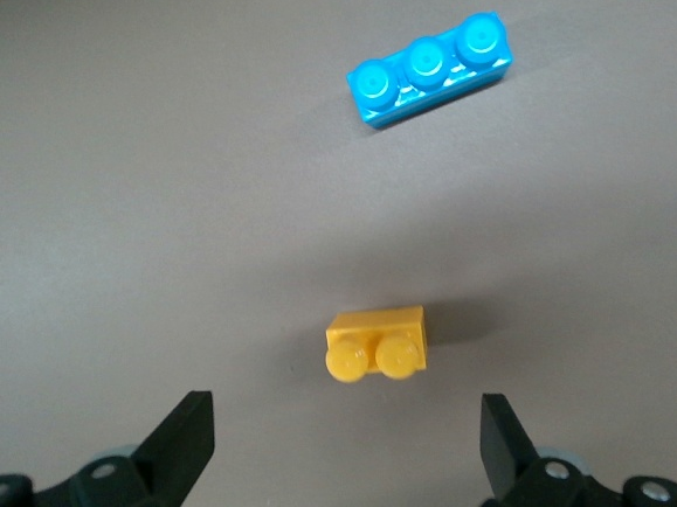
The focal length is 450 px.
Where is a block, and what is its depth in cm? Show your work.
Pixel: (382, 342)
Endpoints: (327, 348), (425, 341)
Apparent size = √((425 - 327)² + (348 - 341)²) = 98 px
Physical size ≈ 6.1 cm
Depth = focal length · physical size / apparent size = 450 · 6.1 / 98 = 28.0 cm
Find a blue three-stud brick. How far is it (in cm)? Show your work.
Pixel: (446, 66)
Endpoints: (356, 101), (507, 38)
Apparent size = √((507 - 356)² + (101 - 38)²) = 164 px
Physical size ≈ 9.0 cm
Depth = focal length · physical size / apparent size = 450 · 9.0 / 164 = 24.7 cm
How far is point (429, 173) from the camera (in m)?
0.309
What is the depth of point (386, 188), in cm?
31.3
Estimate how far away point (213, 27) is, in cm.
31.4
